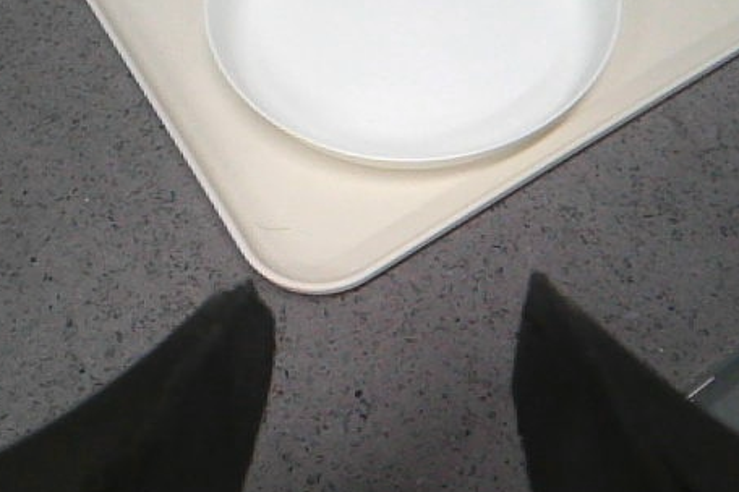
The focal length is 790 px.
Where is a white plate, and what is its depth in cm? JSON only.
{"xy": [414, 8], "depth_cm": 36.8}
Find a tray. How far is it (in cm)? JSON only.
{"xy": [320, 222], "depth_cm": 31.3}
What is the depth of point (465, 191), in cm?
31.8
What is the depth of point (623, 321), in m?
0.287
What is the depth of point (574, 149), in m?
0.323
